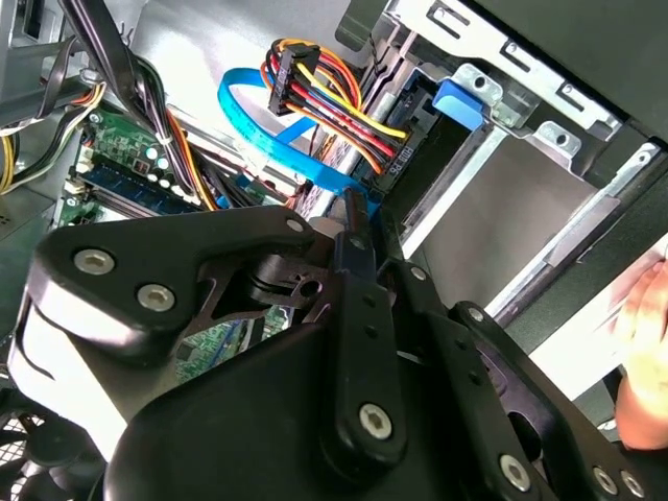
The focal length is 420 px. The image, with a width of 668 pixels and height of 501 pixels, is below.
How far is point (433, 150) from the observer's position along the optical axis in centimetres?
15.0

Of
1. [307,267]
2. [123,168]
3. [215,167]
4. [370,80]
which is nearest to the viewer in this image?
[307,267]

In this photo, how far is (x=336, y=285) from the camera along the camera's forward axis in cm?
10.0

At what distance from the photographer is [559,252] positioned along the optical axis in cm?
15.2

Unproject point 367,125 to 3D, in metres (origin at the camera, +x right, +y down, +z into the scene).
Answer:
(0.012, -0.041, 0.141)

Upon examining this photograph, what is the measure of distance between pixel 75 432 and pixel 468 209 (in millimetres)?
338

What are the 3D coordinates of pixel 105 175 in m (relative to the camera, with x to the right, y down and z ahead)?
(-0.157, -0.049, 0.284)

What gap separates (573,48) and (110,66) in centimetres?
17.3

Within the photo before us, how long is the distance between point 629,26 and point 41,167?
0.341 metres

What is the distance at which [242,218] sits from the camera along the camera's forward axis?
10.6cm

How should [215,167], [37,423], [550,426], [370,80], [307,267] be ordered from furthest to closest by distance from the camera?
[37,423] > [215,167] > [370,80] > [307,267] > [550,426]

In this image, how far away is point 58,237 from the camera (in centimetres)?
7.3

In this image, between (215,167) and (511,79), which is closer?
(511,79)

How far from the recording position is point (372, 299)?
9.6cm

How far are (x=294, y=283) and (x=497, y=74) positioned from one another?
0.305ft

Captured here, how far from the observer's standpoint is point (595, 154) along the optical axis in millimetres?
136

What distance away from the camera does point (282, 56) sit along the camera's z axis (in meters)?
0.138

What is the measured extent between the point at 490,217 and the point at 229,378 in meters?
0.202

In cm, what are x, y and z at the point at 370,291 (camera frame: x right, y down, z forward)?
(0.9, 1.1, 9.8)

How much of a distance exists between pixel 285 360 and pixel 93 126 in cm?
28.0

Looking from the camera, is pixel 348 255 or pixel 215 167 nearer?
pixel 348 255

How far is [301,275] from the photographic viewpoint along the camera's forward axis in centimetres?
11.5

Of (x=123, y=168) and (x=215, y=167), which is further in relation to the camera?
(x=123, y=168)
